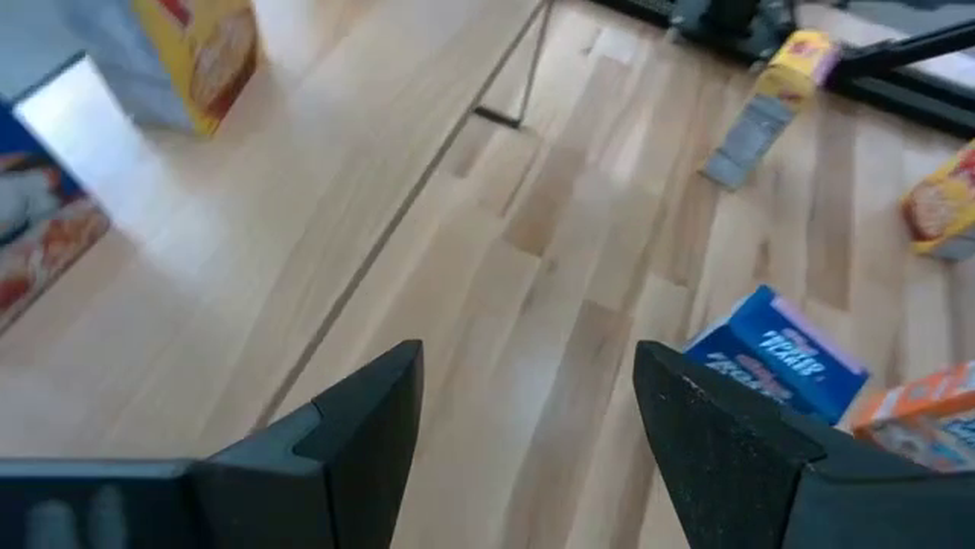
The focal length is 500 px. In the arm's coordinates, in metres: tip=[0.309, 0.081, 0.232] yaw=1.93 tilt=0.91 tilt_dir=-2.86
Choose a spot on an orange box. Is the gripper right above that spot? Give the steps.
Orange box: pixel (916, 418)
Where the gripper would land: (468, 507)
Error right in the image ≈ 0.297 m
Error up in the image ≈ 0.052 m
Image right, in the arm's axes = (cos(yaw), sin(yaw)) = (cos(1.93), sin(1.93)) = (-0.352, 0.936)
Image up, in the arm's axes = (-sin(yaw), cos(yaw)) = (-0.936, -0.352)
Move = error right × image right + error up × image up = 0.297 × (-0.352, 0.936) + 0.052 × (-0.936, -0.352) = (-0.153, 0.260) m
Target = tip + move = (0.309, 0.081) + (-0.153, 0.260) = (0.156, 0.341) m
Distance to move = √((-0.153)² + 0.260²) = 0.302 m
Lined up (within 0.02 m)? 0.302 ≥ 0.02, so no
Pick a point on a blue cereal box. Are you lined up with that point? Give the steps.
Blue cereal box: pixel (759, 345)
Where the gripper would land: (468, 507)
Error right in the image ≈ 0.144 m
Error up in the image ≈ 0.065 m
Image right, in the arm's axes = (cos(yaw), sin(yaw)) = (cos(1.93), sin(1.93)) = (-0.352, 0.936)
Image up, in the arm's axes = (-sin(yaw), cos(yaw)) = (-0.936, -0.352)
Move = error right × image right + error up × image up = 0.144 × (-0.352, 0.936) + 0.065 × (-0.936, -0.352) = (-0.112, 0.112) m
Target = tip + move = (0.309, 0.081) + (-0.112, 0.112) = (0.197, 0.193) m
Distance to move = √((-0.112)² + 0.112²) = 0.158 m
Lined up (within 0.02 m)? 0.158 ≥ 0.02, so no
